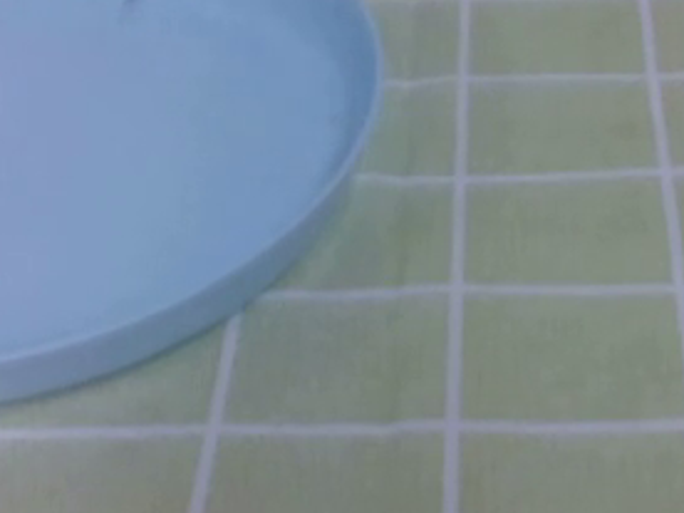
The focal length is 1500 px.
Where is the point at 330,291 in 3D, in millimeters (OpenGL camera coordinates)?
(-3, -8, -357)

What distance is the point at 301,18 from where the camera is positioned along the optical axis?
0.444 meters

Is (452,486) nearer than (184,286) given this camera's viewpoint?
Yes

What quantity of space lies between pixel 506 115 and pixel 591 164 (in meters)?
0.033

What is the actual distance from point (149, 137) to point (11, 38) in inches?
2.91

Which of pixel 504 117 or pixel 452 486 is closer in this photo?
pixel 452 486

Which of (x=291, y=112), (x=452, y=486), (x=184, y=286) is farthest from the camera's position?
(x=291, y=112)

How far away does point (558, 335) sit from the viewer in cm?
33.8

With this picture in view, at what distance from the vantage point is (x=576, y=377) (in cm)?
32.7

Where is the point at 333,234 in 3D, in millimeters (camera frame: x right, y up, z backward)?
(-2, 6, -375)

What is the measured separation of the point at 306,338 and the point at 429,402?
0.036 meters

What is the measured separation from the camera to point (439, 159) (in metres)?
0.396

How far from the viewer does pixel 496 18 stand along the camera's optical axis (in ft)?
1.474

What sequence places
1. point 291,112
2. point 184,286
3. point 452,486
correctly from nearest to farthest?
point 452,486, point 184,286, point 291,112

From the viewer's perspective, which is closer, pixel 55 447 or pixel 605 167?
pixel 55 447

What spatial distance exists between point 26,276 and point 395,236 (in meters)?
0.090

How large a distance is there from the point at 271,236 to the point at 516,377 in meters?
0.077

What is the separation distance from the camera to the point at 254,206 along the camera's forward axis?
1.254 feet

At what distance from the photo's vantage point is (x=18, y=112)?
42.6 centimetres

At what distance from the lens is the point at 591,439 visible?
31.2 cm

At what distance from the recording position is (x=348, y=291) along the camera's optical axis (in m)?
0.357

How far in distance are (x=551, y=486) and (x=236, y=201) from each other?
0.404 feet

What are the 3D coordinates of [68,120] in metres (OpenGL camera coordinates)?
(-0.075, 0.038, -0.422)
